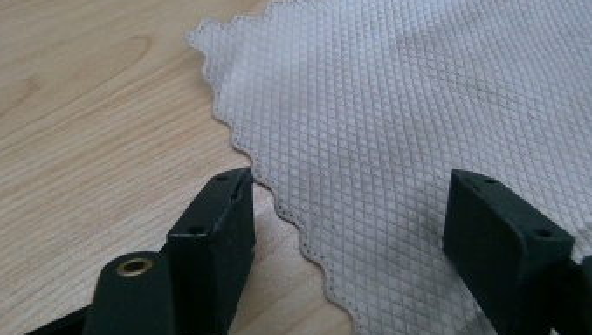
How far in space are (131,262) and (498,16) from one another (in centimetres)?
15.9

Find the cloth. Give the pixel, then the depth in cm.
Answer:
(468, 98), 13.1 cm

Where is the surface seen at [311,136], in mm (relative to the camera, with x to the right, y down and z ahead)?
(5, -10, 124)

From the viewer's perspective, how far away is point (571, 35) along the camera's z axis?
144 millimetres

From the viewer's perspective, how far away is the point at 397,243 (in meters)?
0.106

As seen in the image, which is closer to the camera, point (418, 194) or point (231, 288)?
point (231, 288)

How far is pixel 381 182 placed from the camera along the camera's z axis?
115 mm

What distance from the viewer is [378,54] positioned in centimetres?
14.2

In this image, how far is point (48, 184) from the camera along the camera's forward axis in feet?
0.390

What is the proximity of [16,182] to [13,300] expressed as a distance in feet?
0.122

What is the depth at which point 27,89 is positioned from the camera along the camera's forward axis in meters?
0.138

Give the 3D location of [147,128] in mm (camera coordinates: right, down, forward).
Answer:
(-49, -13, 128)

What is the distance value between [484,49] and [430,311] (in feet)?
0.332

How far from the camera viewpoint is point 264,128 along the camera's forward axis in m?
0.127

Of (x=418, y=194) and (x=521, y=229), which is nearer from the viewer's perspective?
(x=521, y=229)

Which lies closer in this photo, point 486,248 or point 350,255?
point 486,248

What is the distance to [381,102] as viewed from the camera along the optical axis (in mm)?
131
